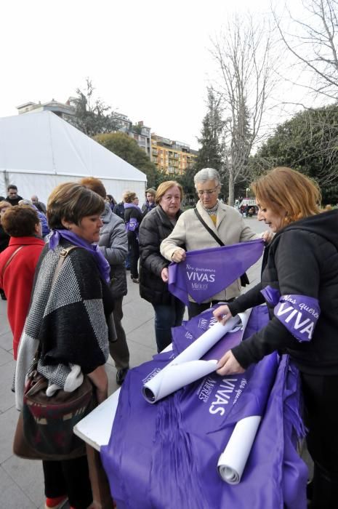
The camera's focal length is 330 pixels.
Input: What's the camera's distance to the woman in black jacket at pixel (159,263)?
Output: It's roughly 2.36 meters from the lens.
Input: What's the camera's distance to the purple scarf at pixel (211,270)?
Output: It's roughly 2.25 meters from the lens.
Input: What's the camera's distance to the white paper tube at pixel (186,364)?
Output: It's roughly 1.39 meters from the lens.
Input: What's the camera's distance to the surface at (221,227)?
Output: It's roughly 2.31 meters from the lens.
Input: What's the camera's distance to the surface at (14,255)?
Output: It's roughly 1.85 meters from the lens.
